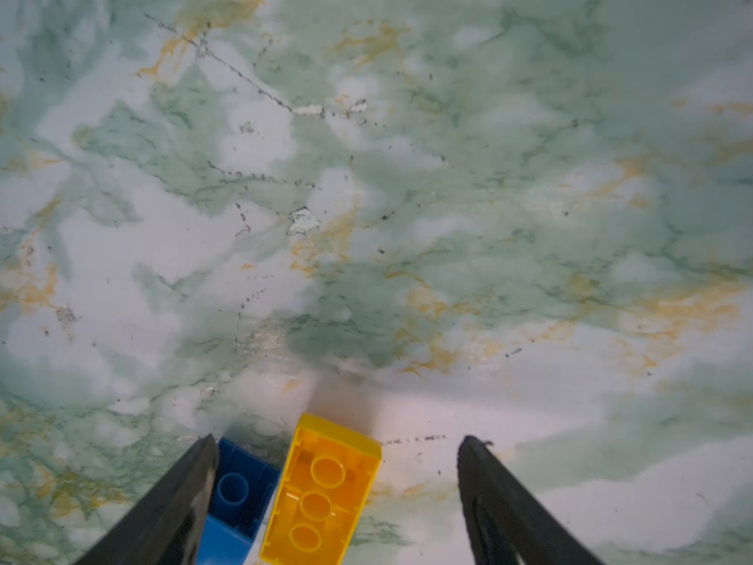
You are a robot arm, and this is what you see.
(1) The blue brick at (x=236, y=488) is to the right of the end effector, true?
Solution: no
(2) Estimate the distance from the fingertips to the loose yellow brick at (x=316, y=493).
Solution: About 3.8 cm from the loose yellow brick at (x=316, y=493).
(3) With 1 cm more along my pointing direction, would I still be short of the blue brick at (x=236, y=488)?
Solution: yes
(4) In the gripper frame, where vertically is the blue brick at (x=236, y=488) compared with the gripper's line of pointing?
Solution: Offset is 5.0 cm down.
